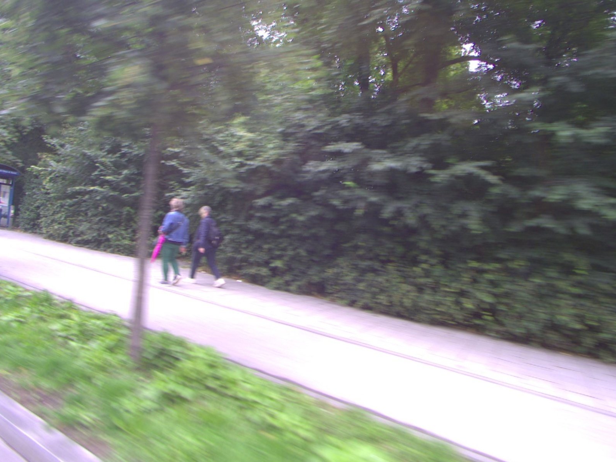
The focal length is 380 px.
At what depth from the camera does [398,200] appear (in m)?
6.70

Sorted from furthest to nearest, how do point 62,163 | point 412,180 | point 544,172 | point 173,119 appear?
point 62,163, point 412,180, point 544,172, point 173,119

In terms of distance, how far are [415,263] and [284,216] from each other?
111 inches

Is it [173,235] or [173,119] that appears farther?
[173,235]

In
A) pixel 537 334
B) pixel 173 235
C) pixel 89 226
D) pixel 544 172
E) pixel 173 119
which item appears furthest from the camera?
pixel 89 226

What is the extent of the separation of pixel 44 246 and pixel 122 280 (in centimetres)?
555

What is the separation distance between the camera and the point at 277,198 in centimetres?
849

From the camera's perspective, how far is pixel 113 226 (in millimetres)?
12313

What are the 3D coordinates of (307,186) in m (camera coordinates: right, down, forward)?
(-0.01, -0.96, 8.54)

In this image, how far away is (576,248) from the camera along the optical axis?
20.2ft

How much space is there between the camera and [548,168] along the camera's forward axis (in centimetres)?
625

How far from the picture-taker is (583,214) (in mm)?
6057

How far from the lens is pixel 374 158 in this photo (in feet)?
22.8

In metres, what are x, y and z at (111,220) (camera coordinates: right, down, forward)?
(-6.57, -0.34, 12.60)

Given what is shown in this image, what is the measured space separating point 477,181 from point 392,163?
194 centimetres

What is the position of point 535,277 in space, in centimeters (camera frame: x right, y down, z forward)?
(405, 81, 684)

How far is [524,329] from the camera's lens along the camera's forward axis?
6.06 metres

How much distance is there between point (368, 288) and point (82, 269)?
5.95 meters

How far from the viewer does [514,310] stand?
6.30 meters

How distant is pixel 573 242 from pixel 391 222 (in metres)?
3.49

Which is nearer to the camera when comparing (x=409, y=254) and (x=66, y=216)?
(x=409, y=254)

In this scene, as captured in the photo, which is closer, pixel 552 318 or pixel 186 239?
pixel 552 318

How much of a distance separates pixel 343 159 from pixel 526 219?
332 cm
